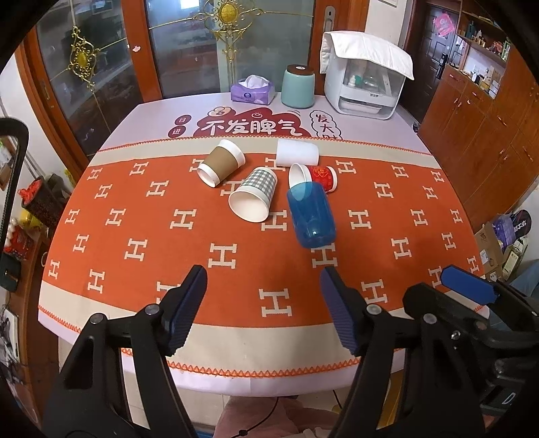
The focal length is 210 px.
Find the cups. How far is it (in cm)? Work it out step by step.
Location: (311, 216)
Edges: (303, 182), (320, 247)
Span in the image = sqrt((320 - 303)**2 + (247 - 182)**2) = 67 px
Physical span ~ 11.8 cm
Distance from the camera = focal length * physical span / span in the image = 210 * 11.8 / 67 = 37.0 cm
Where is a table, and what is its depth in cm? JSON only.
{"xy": [135, 110], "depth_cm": 67.5}
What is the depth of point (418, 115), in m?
2.254
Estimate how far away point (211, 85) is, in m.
0.733
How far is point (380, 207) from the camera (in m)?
0.414
